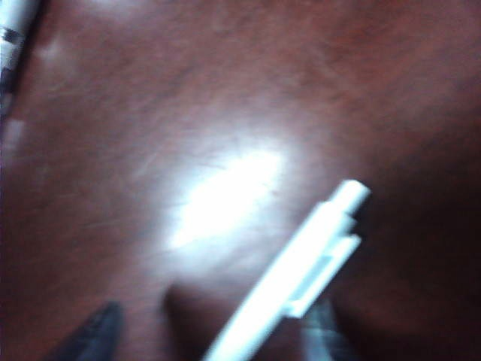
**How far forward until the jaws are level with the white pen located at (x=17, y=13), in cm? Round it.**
8 cm.

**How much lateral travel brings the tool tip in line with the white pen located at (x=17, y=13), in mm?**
Left by 79 mm.

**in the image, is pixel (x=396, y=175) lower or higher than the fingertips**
Higher.

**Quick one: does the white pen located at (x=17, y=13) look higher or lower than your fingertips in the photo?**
Higher.

